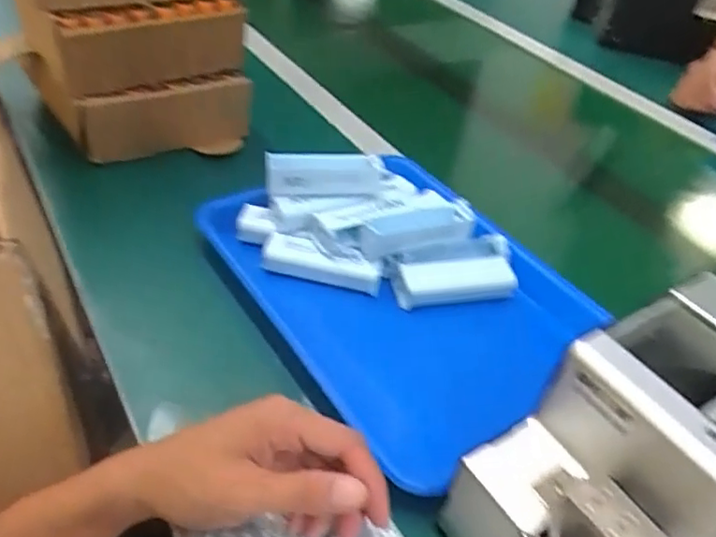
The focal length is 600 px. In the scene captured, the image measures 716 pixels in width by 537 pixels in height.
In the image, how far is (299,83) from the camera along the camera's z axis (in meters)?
0.858

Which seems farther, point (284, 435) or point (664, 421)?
point (284, 435)

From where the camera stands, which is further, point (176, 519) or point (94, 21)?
point (94, 21)

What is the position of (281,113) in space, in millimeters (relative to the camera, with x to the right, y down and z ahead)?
(-107, -215, 831)

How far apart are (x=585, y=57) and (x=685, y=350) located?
91.6 cm

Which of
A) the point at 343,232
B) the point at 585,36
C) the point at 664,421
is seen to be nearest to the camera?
the point at 664,421

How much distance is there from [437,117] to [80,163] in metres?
0.749

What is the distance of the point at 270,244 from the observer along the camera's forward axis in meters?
0.541

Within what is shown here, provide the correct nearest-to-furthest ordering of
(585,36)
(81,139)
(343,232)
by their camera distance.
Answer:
1. (343,232)
2. (81,139)
3. (585,36)

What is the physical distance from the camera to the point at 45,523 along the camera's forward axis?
0.335m

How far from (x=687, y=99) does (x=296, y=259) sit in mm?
658

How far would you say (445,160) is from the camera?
1339 mm

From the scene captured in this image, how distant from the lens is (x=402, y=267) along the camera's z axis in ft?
1.713

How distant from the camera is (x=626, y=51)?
1108 millimetres

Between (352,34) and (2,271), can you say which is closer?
(2,271)

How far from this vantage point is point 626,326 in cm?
33.5

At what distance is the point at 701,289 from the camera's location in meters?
0.351

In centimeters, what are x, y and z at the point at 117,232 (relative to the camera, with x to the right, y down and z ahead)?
(-26.4, -4.0, 64.6)

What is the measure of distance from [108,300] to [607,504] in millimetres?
553

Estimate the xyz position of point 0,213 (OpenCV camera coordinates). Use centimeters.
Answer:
(-37.2, -5.7, 60.7)

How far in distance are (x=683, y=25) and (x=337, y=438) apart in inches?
40.55

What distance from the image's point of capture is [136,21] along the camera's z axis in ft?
1.872

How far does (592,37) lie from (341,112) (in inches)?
22.56
